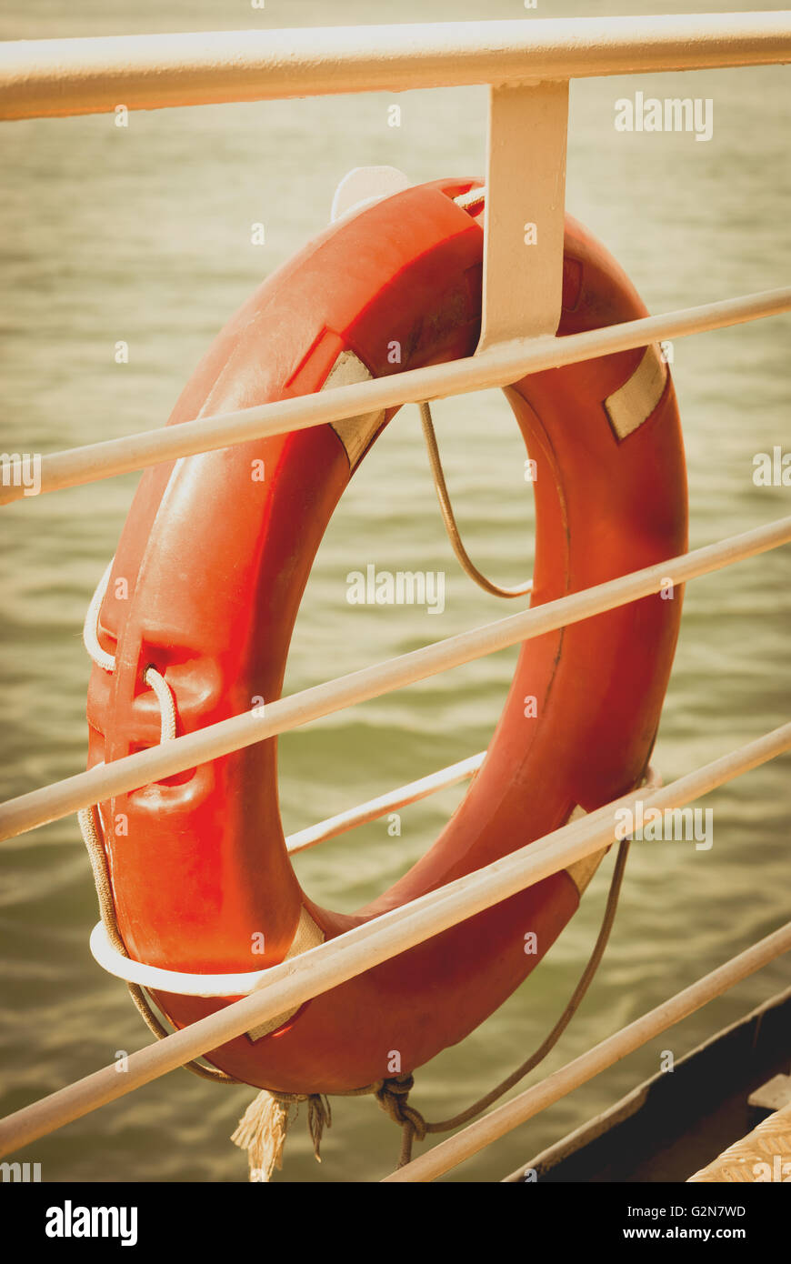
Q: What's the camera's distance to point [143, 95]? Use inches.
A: approx. 49.4 in
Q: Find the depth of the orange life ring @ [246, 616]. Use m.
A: approx. 1.613 m
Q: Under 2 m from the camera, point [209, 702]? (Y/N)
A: Y
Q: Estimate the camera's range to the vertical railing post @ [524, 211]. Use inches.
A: approx. 59.6 in
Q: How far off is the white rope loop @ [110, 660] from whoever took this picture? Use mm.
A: approx. 1675 mm
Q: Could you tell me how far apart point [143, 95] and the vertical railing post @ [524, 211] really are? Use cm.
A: approx. 35.2 cm
